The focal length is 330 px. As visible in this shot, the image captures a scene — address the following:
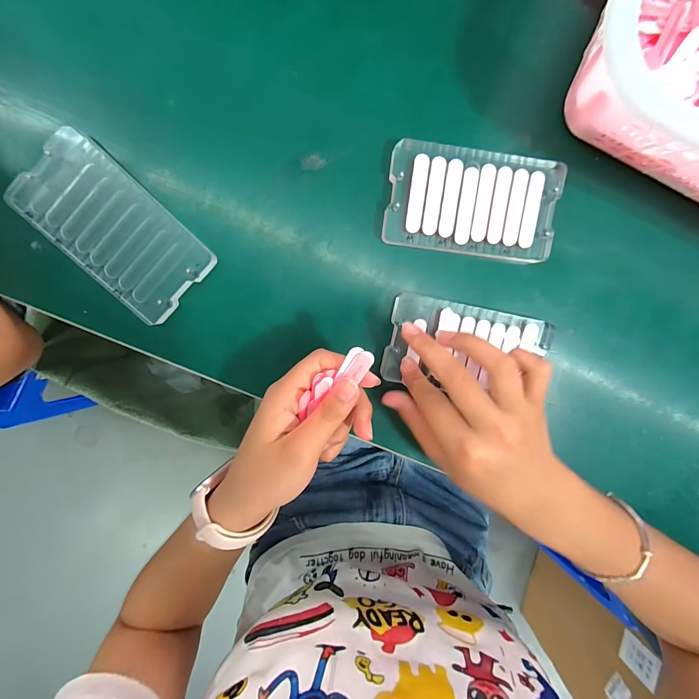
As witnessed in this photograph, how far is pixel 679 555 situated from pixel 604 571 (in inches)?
2.95

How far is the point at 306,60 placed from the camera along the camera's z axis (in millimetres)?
225

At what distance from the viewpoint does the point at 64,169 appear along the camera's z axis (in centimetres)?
22.3

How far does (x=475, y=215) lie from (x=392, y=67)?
0.11 metres

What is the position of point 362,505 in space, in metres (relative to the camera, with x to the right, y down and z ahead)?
(0.014, 0.168, 0.357)

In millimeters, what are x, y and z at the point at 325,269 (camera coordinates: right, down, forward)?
(-18, -59, 246)

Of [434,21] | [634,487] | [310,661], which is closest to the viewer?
[310,661]

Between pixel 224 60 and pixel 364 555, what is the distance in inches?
16.53

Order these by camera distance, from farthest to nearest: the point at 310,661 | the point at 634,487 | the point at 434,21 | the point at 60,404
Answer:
the point at 60,404
the point at 634,487
the point at 434,21
the point at 310,661

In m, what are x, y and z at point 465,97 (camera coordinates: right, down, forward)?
(0.082, -0.177, 0.232)

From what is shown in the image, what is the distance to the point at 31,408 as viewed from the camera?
0.60 meters

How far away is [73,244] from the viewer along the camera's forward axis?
22.6 cm

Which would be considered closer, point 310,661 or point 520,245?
point 310,661

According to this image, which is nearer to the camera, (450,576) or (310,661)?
(310,661)

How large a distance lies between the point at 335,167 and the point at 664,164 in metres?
0.22

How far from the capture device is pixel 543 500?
227mm

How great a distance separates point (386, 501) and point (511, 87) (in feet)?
1.23

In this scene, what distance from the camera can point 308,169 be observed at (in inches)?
9.24

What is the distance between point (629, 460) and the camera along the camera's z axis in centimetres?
29.1

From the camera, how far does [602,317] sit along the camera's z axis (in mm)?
277

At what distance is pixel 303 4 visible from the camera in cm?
21.9

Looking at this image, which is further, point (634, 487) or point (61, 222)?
point (634, 487)

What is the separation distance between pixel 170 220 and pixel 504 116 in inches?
9.78
